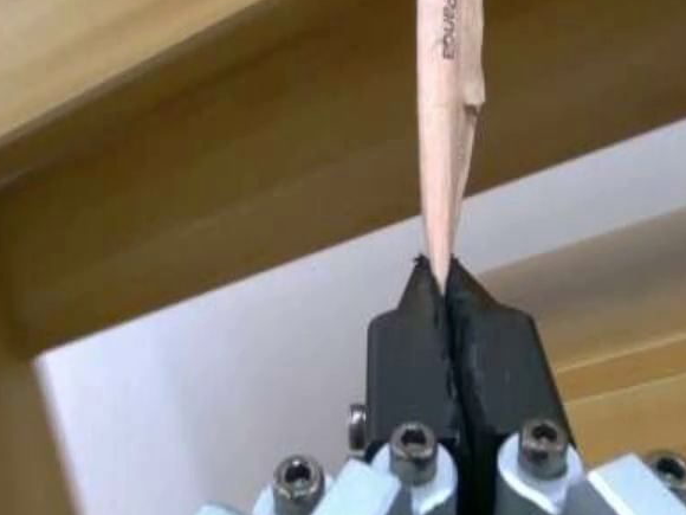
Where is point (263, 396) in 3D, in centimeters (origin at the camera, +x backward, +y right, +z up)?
(-106.8, -14.5, -19.3)

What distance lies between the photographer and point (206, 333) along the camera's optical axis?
1086mm

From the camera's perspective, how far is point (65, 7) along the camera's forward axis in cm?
32.9

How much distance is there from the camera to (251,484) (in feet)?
3.594

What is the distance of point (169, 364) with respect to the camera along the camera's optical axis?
1.118m

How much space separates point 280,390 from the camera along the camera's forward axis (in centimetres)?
105.3

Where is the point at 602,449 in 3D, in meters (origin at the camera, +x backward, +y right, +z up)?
(-0.303, 0.144, -0.080)

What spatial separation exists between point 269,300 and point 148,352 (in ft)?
0.854

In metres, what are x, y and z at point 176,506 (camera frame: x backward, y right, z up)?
(-1.148, -0.328, -0.371)

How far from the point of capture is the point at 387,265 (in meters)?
0.917

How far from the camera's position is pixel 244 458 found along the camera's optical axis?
3.606 ft

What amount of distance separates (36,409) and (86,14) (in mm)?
628

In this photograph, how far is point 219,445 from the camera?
1.112 metres

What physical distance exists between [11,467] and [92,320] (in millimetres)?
203

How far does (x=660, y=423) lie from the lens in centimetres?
29.3
